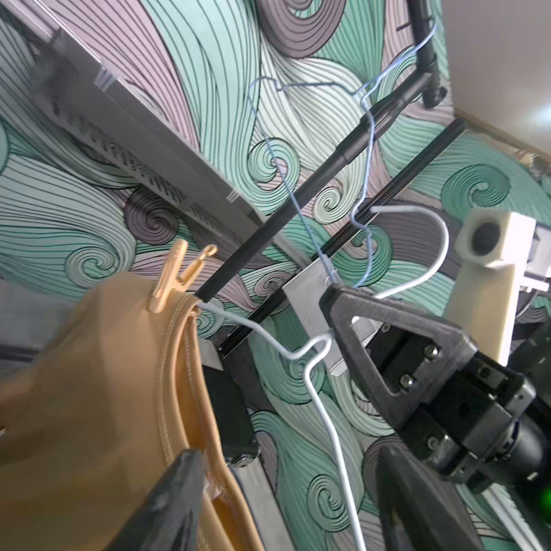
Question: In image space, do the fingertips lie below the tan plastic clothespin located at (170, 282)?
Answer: Yes

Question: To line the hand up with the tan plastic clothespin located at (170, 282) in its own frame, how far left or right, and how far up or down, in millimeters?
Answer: Left by 93 mm; down by 23 mm

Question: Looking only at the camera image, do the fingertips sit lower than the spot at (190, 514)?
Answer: No

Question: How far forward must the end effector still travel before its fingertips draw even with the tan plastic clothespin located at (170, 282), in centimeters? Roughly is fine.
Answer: Approximately 16 cm

